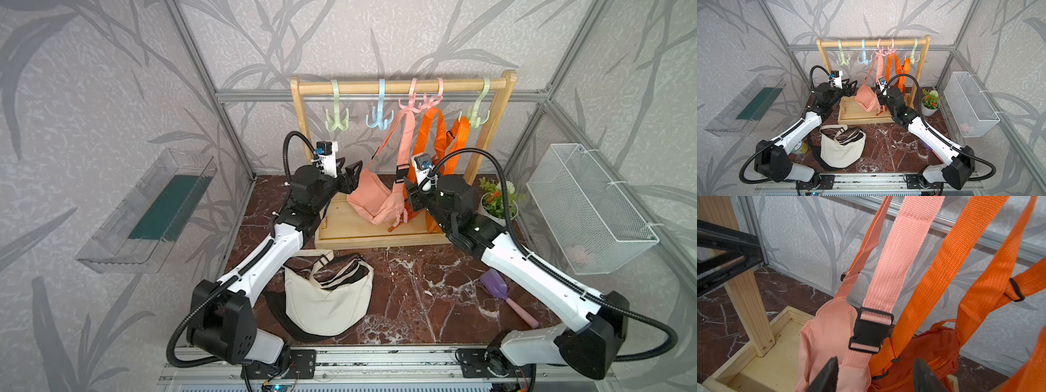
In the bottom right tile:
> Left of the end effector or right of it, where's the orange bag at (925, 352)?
Looks like right.
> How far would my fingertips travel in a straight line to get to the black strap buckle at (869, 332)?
The gap is 8.3 cm.
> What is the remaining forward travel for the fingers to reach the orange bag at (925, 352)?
About 18.5 cm along the axis.
